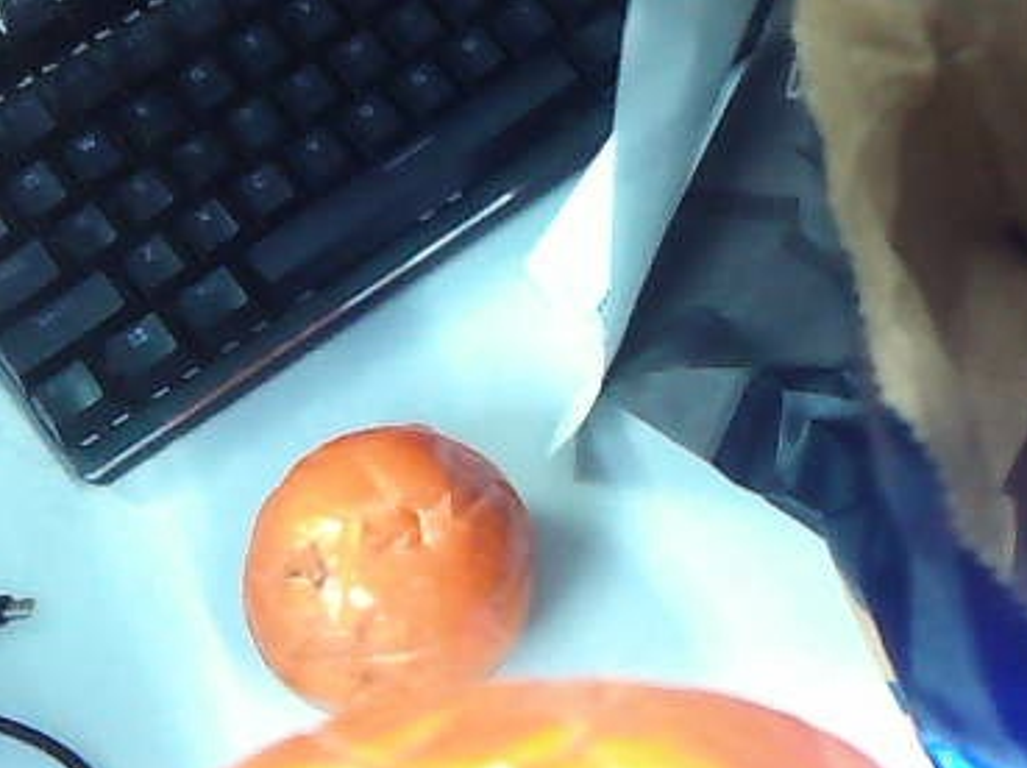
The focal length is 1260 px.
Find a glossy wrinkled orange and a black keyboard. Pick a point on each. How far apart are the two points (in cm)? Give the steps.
Glossy wrinkled orange: at (388, 582), depth ≈ 31.2 cm
Black keyboard: at (263, 109), depth ≈ 38.4 cm
Difference across the image ≈ 14.9 cm
Depth difference = 38.4 − 31.2 = 7.2 cm
Distance = √(difference across the image² + depth difference²) = √(14.9² + 7.2²) = 16.5 cm
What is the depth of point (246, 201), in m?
0.379
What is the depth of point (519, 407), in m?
0.400
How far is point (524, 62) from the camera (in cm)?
39.5
